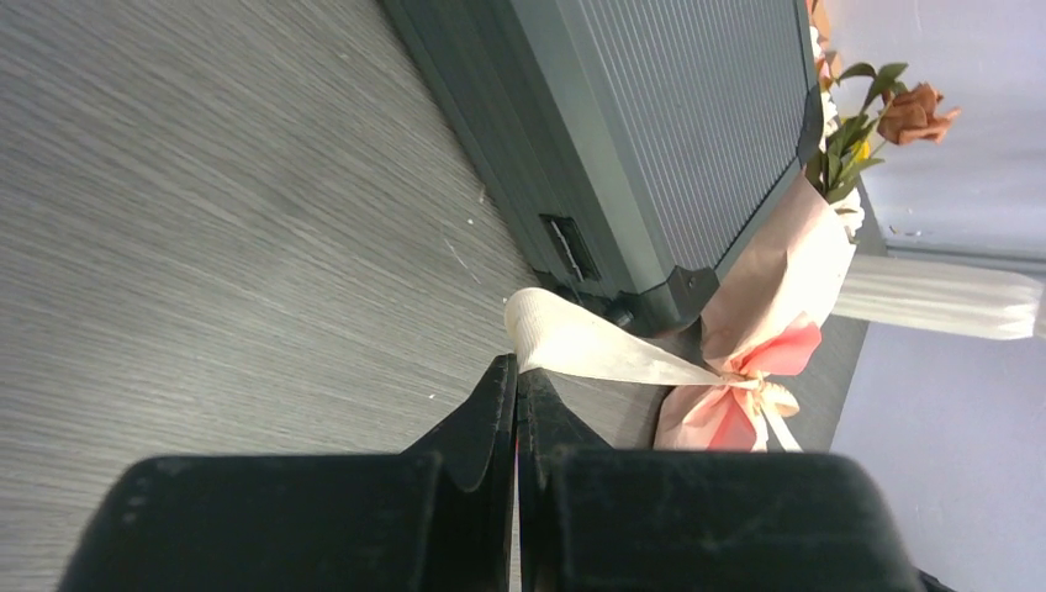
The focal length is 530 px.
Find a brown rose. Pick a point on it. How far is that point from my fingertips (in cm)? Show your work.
Where the fingertips would meet: at (511, 363), depth ≈ 14.9 cm
Brown rose: at (909, 123), depth ≈ 40.6 cm
Forward = object depth − fingertip depth = 40.6 − 14.9 = 25.7 cm
Right of the fingertips ≈ 30.1 cm
Down from the fingertips ≈ -15.2 cm
Distance = √(forward² + right² + down²) = √(25.7² + 30.1² + (-15.2)²) = 42.4 cm
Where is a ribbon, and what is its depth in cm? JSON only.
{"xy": [560, 342], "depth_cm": 13.4}
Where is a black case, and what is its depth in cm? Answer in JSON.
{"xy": [633, 107], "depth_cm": 23.0}
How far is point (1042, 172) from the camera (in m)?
0.661
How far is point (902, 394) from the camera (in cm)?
88.6
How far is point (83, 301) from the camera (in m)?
0.192
